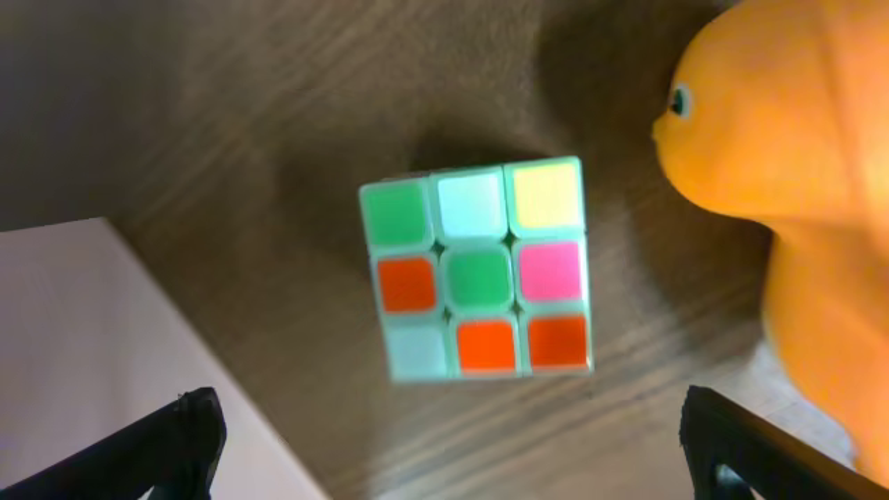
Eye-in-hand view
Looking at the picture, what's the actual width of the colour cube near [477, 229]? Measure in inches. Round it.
2in
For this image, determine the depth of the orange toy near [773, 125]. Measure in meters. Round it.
0.10m
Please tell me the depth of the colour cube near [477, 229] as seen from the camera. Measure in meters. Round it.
0.12m
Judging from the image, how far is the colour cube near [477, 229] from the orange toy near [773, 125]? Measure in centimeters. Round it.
7cm
